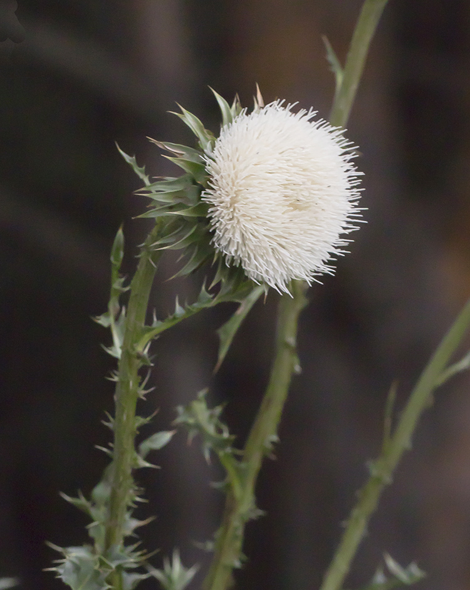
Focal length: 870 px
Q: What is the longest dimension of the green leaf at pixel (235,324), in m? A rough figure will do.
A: The maximum extent of the green leaf at pixel (235,324) is roughly 0.03 metres.
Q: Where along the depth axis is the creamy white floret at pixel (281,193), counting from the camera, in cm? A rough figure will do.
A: Relative to the camera, the creamy white floret at pixel (281,193) sits at a depth of 20 centimetres.
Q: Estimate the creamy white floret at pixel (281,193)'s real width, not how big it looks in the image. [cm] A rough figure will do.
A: The creamy white floret at pixel (281,193) is roughly 4 centimetres across.
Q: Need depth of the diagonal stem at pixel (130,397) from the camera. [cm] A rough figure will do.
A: Looking through the camera, the diagonal stem at pixel (130,397) is about 22 centimetres away.
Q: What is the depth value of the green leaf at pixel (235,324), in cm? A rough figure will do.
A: From where the picture was taken, the green leaf at pixel (235,324) is about 24 centimetres away.
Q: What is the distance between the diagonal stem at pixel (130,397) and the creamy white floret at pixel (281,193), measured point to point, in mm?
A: The estimated distance from the creamy white floret at pixel (281,193) to the diagonal stem at pixel (130,397) is 64 millimetres.
